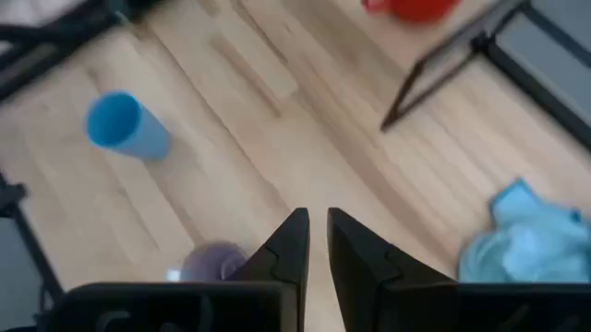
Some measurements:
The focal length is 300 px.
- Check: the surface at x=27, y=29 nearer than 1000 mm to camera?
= yes
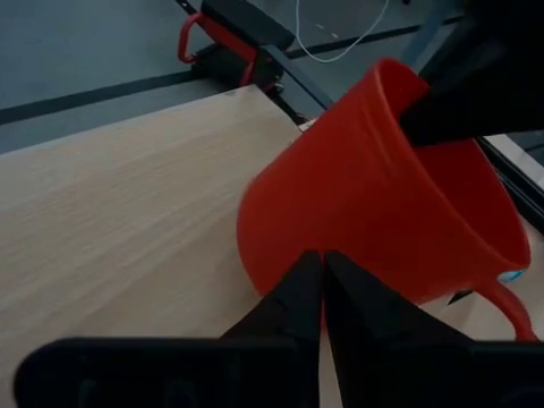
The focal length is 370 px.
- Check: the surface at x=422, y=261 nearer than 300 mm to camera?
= yes
